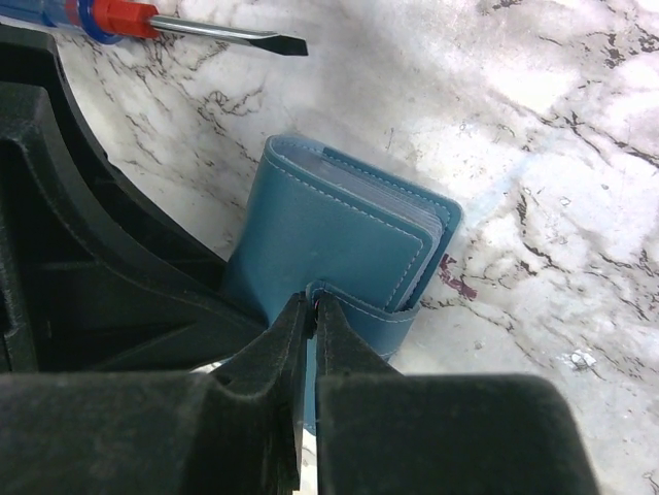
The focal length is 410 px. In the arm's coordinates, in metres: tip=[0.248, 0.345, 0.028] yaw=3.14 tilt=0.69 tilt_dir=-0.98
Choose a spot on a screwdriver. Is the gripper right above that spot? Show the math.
Screwdriver: at (106, 21)
Where the gripper would land: (346, 277)
Error right in the image ≈ -0.096 m
Error up in the image ≈ 0.105 m
Image right, in the arm's axes = (cos(yaw), sin(yaw)) = (cos(3.14), sin(3.14)) = (-1.000, 0.002)
Image up, in the arm's axes = (-sin(yaw), cos(yaw)) = (-0.002, -1.000)
Move = error right * image right + error up * image up = -0.096 * (-1.000, 0.002) + 0.105 * (-0.002, -1.000) = (0.096, -0.105) m
Goal = tip + move = (0.248, 0.345) + (0.096, -0.105) = (0.344, 0.240) m
Length of the move = sqrt(0.096^2 + (-0.105)^2) = 0.142 m
Lined up (within 0.02 m)? 0.142 >= 0.02, so no
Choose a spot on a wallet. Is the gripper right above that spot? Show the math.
Wallet: at (335, 226)
Where the gripper would land: (346, 277)
Error right in the image ≈ 0.009 m (measured parallel to the ground, though from here the point appears left of the landing spot)
Error up in the image ≈ 0.030 m
Image right, in the arm's axes = (cos(yaw), sin(yaw)) = (cos(3.14), sin(3.14)) = (-1.000, 0.002)
Image up, in the arm's axes = (-sin(yaw), cos(yaw)) = (-0.002, -1.000)
Move = error right * image right + error up * image up = 0.009 * (-1.000, 0.002) + 0.030 * (-0.002, -1.000) = (-0.009, -0.030) m
Goal = tip + move = (0.248, 0.345) + (-0.009, -0.030) = (0.239, 0.315) m
Length of the move = sqrt((-0.009)^2 + (-0.030)^2) = 0.031 m
Lined up (within 0.02 m)? 0.031 >= 0.02, so no
